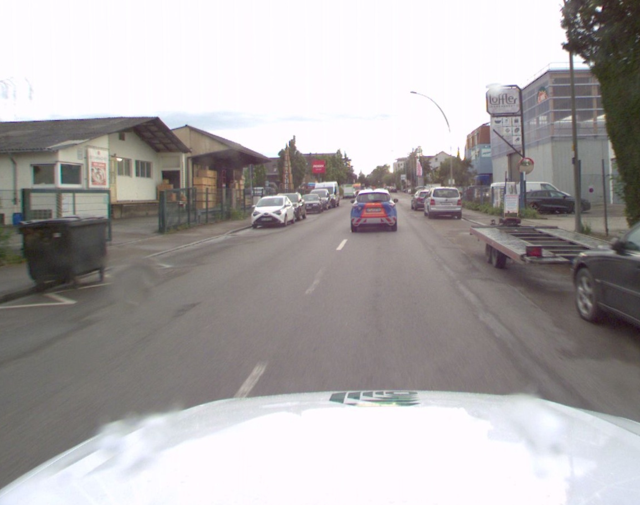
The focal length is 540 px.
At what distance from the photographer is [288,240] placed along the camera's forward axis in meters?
17.6

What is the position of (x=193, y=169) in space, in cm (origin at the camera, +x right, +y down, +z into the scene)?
(-1100, -745, 4827)

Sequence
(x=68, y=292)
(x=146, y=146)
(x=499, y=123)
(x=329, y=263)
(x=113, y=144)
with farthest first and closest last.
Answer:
(x=146, y=146), (x=113, y=144), (x=499, y=123), (x=329, y=263), (x=68, y=292)

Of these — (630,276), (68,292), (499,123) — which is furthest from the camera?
(499,123)

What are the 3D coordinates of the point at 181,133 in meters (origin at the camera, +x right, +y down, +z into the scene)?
(-11.96, -10.42, 47.51)

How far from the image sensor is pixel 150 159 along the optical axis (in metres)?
42.4

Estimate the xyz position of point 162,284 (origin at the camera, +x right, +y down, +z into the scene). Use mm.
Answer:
(-2747, 519, 9939)

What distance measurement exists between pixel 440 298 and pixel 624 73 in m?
7.92

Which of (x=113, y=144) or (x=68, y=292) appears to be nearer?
(x=68, y=292)

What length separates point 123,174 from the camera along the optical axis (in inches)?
1512

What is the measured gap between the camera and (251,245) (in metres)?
16.6

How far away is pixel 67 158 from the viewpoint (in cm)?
2775

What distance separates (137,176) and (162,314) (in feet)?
116

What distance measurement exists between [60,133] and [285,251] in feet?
75.0

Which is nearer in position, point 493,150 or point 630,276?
point 630,276

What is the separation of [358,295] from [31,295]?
5973mm

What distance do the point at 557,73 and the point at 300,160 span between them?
113 feet

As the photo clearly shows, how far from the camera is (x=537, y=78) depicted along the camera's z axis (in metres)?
51.7

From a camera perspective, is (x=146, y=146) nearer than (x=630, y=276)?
No

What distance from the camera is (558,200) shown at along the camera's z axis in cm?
2993

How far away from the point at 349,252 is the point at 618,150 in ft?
23.0

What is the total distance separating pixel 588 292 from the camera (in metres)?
6.05

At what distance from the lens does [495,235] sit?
10690 millimetres
